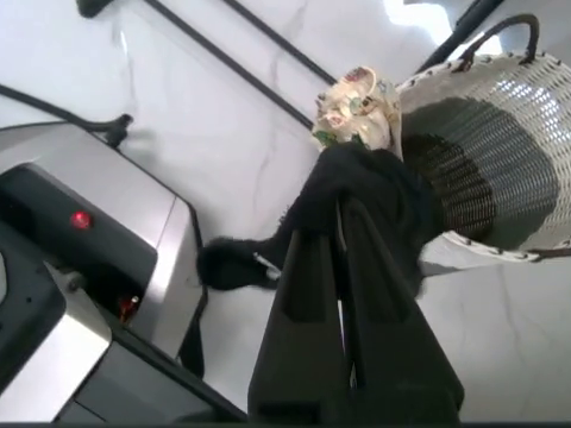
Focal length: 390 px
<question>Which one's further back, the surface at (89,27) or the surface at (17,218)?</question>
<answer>the surface at (89,27)</answer>
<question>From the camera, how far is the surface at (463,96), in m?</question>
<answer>about 0.726 m</answer>
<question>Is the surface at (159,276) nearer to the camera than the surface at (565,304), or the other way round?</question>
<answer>the surface at (159,276)</answer>
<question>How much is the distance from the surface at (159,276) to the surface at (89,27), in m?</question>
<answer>about 0.685 m</answer>
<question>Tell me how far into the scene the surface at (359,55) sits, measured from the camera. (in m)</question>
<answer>about 1.067 m</answer>
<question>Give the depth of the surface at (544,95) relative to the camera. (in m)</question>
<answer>about 0.671 m</answer>
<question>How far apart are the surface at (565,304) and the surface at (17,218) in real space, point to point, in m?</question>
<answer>about 1.310 m</answer>
